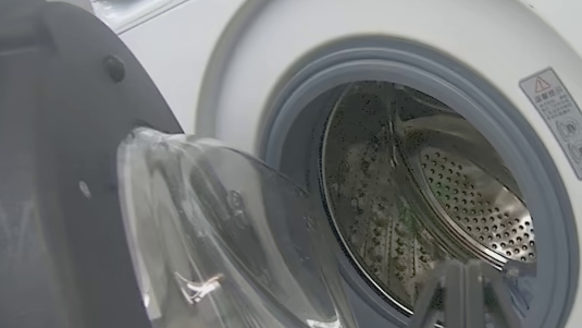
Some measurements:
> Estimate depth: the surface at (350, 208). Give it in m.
0.702 m.
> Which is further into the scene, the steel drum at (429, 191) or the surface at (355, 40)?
The steel drum at (429, 191).
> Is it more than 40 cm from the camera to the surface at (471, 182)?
Yep.
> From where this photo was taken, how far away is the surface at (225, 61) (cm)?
52.1 cm.
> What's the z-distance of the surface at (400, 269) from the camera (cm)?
73.3 cm.
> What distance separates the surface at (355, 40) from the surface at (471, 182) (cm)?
39.3 cm.
